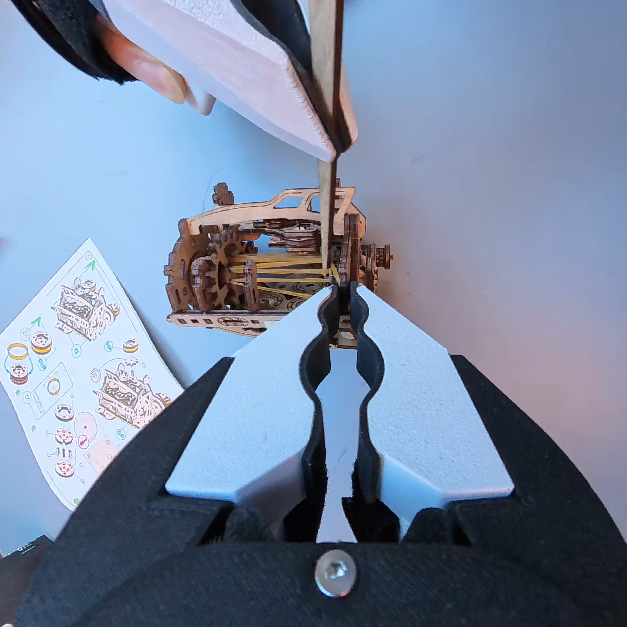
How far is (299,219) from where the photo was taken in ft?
0.521

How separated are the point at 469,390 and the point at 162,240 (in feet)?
0.764

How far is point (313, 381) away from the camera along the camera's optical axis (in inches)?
4.07

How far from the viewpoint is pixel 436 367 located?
89 mm

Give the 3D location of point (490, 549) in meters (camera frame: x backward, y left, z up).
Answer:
(-0.053, -0.028, -0.037)

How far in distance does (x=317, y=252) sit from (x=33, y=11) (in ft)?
0.415

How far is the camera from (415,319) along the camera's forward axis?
0.199m

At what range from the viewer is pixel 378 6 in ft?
0.665

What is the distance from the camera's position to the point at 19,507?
31.0 cm

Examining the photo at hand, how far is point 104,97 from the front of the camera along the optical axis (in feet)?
0.888

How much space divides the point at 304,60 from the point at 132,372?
22.9cm

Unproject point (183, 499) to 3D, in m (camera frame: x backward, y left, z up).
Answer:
(-0.066, 0.023, -0.033)

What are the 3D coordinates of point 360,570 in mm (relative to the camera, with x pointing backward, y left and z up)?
(-49, -7, -36)

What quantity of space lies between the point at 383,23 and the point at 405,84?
3.7cm

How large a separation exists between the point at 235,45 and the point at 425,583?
0.387 feet

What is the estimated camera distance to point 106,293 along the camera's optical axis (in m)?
0.273

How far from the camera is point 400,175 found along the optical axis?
7.89 inches
